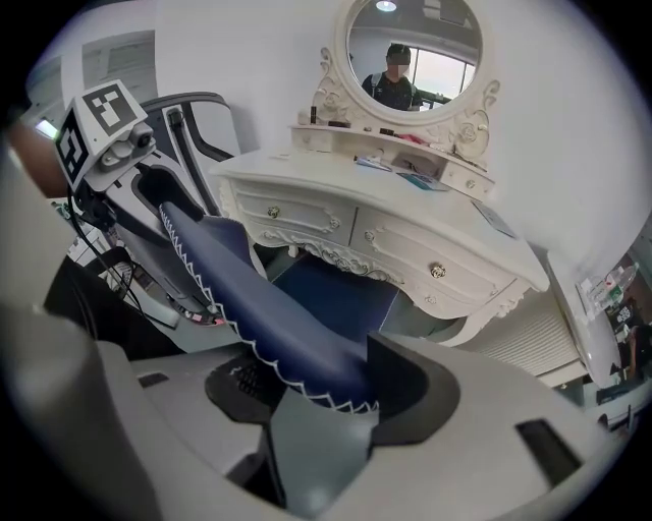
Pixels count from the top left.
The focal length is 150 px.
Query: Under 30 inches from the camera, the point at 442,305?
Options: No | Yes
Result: Yes
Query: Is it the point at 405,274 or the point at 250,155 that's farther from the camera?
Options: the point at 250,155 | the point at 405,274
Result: the point at 250,155
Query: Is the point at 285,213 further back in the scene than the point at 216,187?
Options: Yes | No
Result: No
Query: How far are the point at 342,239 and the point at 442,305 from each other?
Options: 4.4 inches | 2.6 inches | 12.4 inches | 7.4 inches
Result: 12.4 inches
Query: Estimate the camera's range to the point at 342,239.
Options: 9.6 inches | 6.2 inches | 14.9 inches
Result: 14.9 inches
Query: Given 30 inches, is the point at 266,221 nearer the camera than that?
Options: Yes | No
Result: Yes
